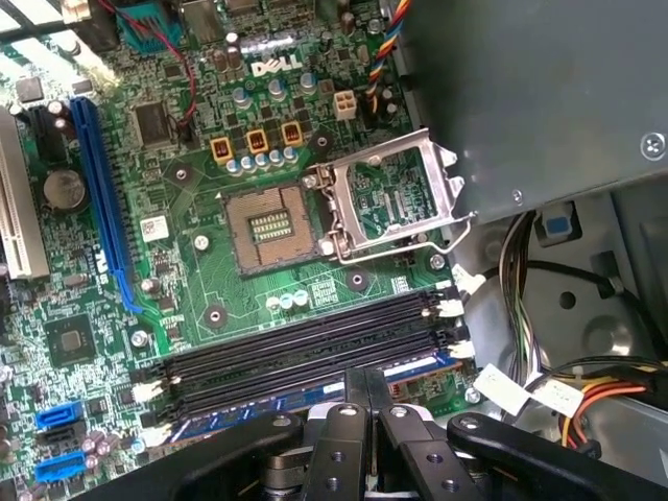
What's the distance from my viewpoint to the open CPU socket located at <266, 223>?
The depth is 21.4cm.
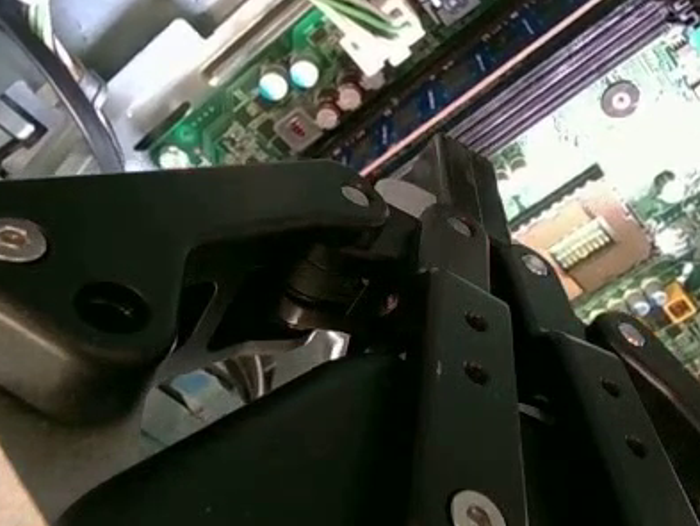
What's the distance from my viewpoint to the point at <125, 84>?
The depth is 21.4cm.
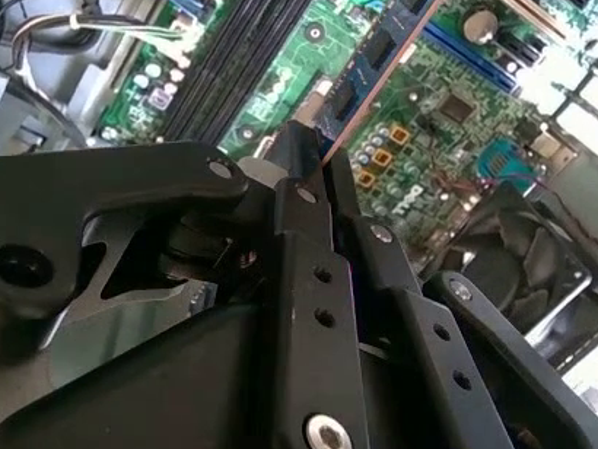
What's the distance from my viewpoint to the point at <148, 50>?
The depth is 32.2cm.
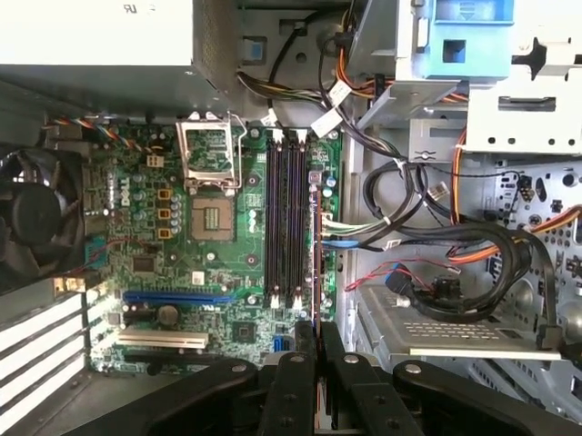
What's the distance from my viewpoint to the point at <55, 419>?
The depth is 29.3cm.
